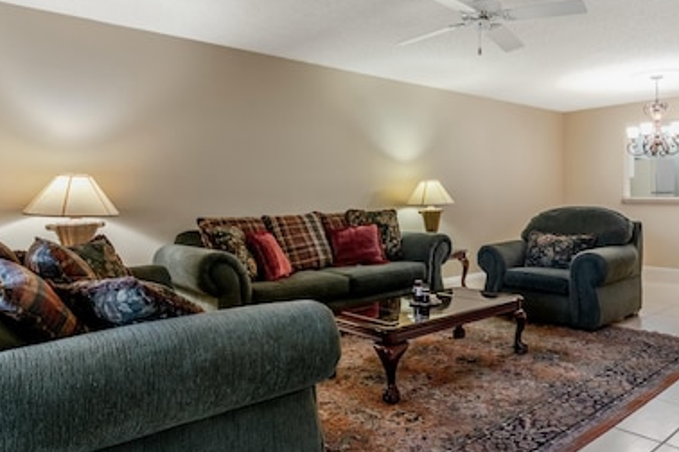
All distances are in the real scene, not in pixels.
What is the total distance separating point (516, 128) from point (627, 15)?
3543 millimetres

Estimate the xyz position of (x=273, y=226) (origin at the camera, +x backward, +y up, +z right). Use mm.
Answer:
(-4565, -3, -516)

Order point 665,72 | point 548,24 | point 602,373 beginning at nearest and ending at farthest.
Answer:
point 602,373
point 548,24
point 665,72

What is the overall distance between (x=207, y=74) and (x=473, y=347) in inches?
121

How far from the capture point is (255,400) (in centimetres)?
170

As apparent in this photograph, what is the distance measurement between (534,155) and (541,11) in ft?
15.3

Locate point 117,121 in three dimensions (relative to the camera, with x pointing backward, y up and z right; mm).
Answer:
(-4222, 790, -1613)

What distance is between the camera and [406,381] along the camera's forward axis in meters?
3.04

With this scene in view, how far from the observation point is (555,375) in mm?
2969

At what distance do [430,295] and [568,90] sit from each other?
12.9ft

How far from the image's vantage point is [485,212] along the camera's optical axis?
6668 mm

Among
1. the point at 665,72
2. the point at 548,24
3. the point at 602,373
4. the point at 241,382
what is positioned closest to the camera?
the point at 241,382

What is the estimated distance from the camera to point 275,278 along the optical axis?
13.3 feet

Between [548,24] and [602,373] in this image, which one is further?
[548,24]

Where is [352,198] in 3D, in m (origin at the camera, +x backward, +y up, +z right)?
(-5.48, 0.29, 0.17)

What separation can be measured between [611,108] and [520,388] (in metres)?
5.64

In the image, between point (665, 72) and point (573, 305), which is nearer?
point (573, 305)

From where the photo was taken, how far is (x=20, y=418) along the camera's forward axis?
4.43 ft

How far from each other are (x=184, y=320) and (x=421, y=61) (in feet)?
12.9

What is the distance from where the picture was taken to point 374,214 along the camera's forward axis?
5081mm

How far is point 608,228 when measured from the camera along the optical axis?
169 inches

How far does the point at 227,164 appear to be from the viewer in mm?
4713

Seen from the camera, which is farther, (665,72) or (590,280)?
(665,72)
